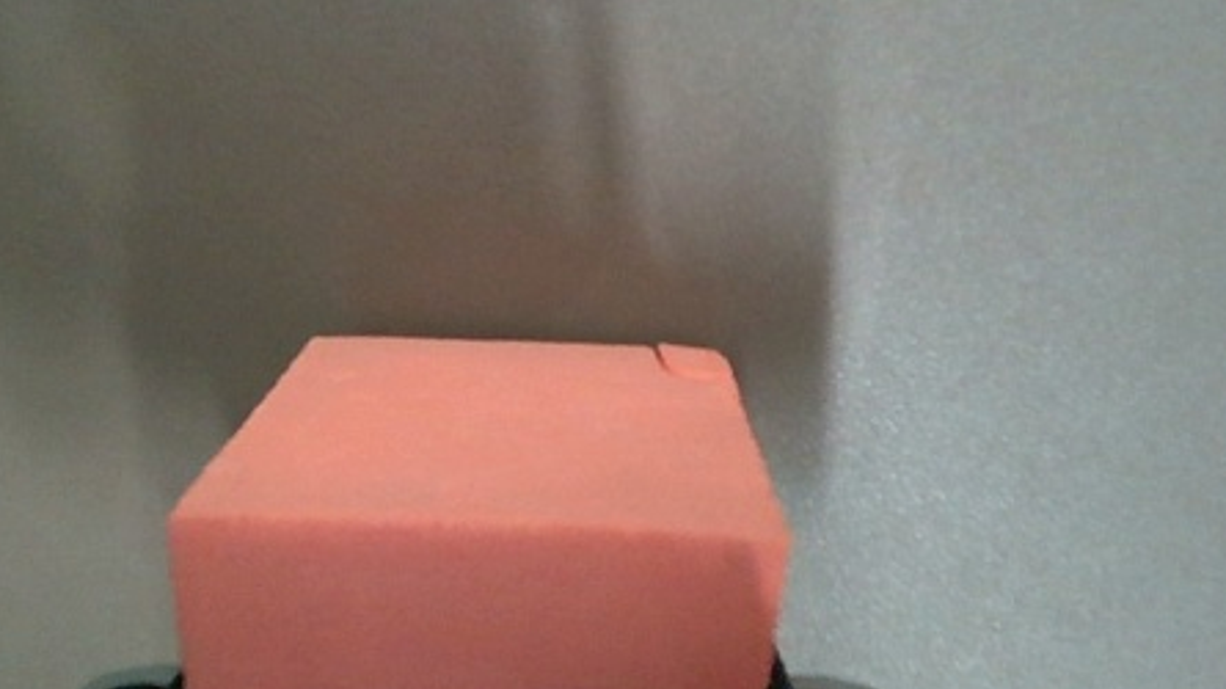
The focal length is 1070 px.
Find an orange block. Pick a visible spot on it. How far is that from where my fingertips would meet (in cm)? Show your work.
Where the fingertips would meet: at (503, 649), depth ≈ 16.4 cm
Orange block: at (480, 571), depth ≈ 10.6 cm
Ahead = object depth - fingertip depth = 10.6 - 16.4 = -5.8 cm
Right of the fingertips ≈ 0.1 cm
Down from the fingertips ≈ -3.0 cm
Total distance = √(ahead² + right² + down²) = √((-5.8)² + 0.1² + (-3.0)²) = 6.5 cm
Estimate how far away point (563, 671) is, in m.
0.109
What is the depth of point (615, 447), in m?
0.124
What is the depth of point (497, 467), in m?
0.117
